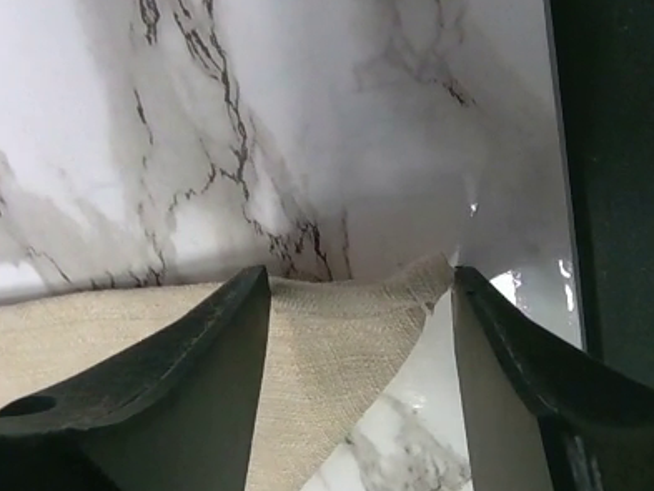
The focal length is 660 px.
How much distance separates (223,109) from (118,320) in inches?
3.21

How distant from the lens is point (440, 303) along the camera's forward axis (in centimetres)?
15.8

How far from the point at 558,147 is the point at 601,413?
71mm

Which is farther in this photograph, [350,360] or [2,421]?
[350,360]

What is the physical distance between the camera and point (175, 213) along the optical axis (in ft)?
0.560

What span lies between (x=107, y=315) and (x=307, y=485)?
8.4 centimetres

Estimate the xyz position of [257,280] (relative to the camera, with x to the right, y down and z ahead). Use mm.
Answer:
(-14, 7, 141)

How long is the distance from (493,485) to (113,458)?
5.8 centimetres

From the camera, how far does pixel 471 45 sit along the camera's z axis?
0.121 metres

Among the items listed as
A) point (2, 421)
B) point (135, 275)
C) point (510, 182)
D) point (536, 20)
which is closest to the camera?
point (2, 421)

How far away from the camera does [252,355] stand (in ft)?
0.441

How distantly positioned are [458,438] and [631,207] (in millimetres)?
86

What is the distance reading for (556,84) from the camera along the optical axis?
120 millimetres

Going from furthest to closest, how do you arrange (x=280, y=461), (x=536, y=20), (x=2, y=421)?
(x=280, y=461)
(x=536, y=20)
(x=2, y=421)

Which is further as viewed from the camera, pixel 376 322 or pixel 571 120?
pixel 376 322

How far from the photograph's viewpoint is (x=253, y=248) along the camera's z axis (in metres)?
0.168

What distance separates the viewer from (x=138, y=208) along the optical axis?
6.84 inches

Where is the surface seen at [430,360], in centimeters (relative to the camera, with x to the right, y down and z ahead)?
(2.7, 3.0, 17.0)

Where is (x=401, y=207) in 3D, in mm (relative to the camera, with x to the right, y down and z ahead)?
(17, -9, 147)

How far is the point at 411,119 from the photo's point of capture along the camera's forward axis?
0.438ft

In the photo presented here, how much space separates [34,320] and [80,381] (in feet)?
0.432

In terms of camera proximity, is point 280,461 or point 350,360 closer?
point 350,360

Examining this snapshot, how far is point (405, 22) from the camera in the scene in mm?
123
